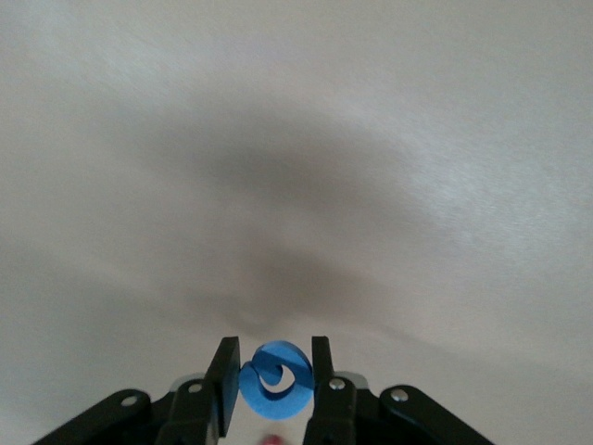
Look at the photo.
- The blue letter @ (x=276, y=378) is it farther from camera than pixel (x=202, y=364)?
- no
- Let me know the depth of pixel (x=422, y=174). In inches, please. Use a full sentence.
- From the lens, pixel (x=422, y=174) is about 7.0 in away.
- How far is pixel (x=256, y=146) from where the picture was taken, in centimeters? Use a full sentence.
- Pixel (x=256, y=146) lies at roughly 19.1 cm from the camera.
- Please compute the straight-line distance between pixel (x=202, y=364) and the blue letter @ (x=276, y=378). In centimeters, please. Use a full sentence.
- The real-world distance between pixel (x=202, y=364) and the blue letter @ (x=276, y=378) is approximately 8.6 cm.
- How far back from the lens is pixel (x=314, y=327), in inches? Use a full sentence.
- Looking through the camera, pixel (x=314, y=327) is about 7.9 in away.
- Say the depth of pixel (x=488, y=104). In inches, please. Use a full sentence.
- From the lens, pixel (x=488, y=104) is about 6.6 in away.
